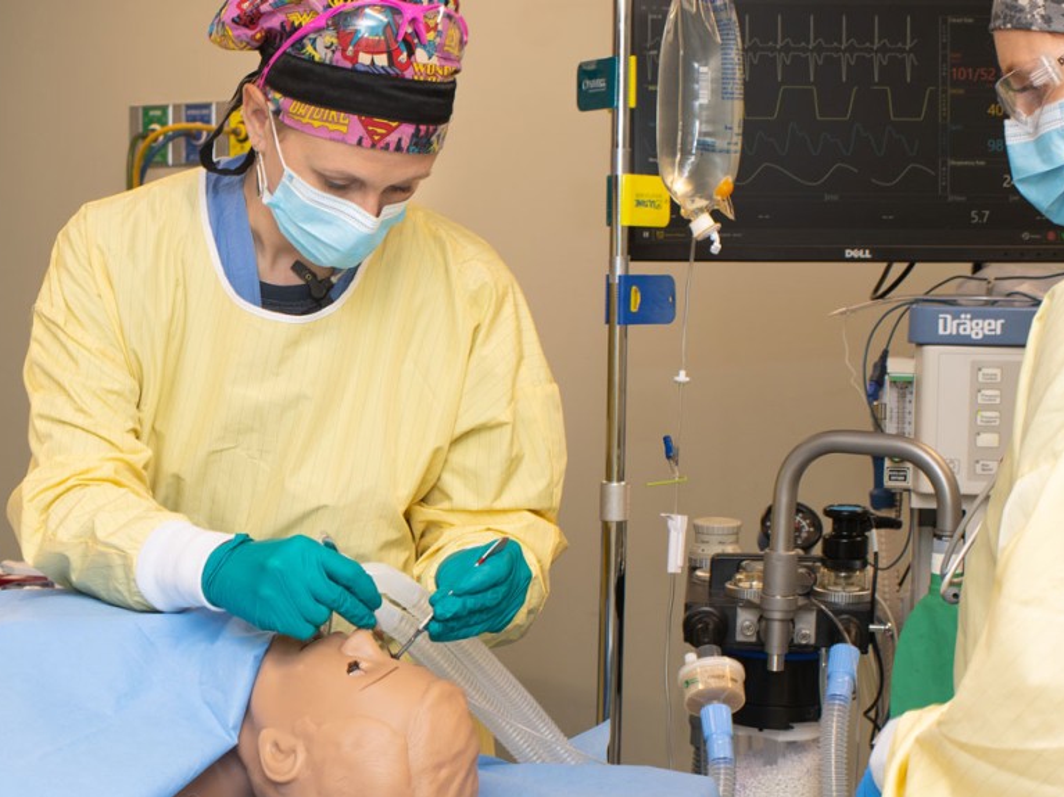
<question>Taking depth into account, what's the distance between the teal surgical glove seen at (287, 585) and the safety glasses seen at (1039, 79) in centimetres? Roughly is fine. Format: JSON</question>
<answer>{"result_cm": 78}</answer>
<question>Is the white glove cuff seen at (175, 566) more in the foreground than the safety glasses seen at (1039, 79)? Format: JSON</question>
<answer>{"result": false}</answer>
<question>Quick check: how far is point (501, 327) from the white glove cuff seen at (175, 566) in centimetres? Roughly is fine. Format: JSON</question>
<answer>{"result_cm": 50}</answer>
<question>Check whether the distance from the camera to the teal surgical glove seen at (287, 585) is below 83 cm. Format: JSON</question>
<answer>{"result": false}</answer>
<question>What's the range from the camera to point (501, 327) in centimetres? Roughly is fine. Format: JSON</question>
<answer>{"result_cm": 234}</answer>
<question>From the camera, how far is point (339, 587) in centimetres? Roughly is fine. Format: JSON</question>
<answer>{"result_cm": 199}</answer>
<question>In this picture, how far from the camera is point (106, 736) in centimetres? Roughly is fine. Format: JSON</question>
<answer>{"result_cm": 192}</answer>
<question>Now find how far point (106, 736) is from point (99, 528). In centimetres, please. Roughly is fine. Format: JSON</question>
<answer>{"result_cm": 22}</answer>
